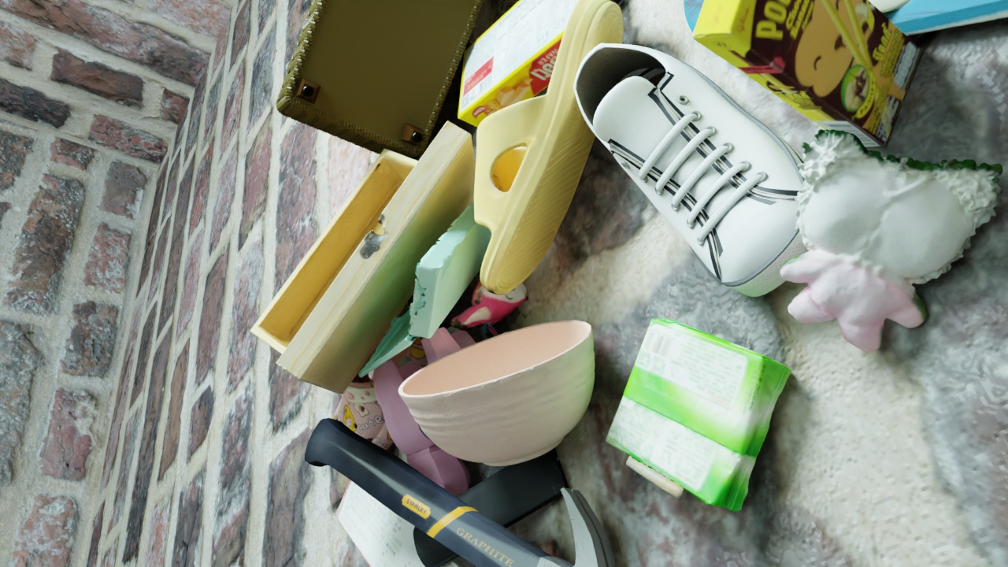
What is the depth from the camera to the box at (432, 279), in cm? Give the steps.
Edges: (473, 218), (359, 375)
True size across the line of sight: about 17.6 cm
Size in pixels = sqrt((473 - 359)^2 + (375 - 218)^2) = 194 px
Focal length: about 720 px
Distance = focal length * true size / size in pixels = 720 * 17.6 / 194 = 65.3 cm
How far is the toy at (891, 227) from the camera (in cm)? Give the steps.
Edges: (904, 158), (864, 351)
True size across the line of sight: about 10.3 cm
Size in pixels = sqrt((904 - 864)^2 + (351 - 158)^2) = 197 px
Distance = focal length * true size / size in pixels = 720 * 10.3 / 197 = 37.6 cm
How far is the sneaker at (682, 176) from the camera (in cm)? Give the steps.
Edges: (589, 53), (783, 282)
True size across the line of sight: about 20.2 cm
Size in pixels = sqrt((783 - 589)^2 + (282 - 53)^2) = 300 px
Distance = focal length * true size / size in pixels = 720 * 20.2 / 300 = 48.5 cm
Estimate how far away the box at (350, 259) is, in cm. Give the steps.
Edges: (469, 132), (292, 376)
True size across the line of sight: about 29.4 cm
Size in pixels = sqrt((469 - 292)^2 + (376 - 132)^2) = 301 px
Distance = focal length * true size / size in pixels = 720 * 29.4 / 301 = 70.3 cm
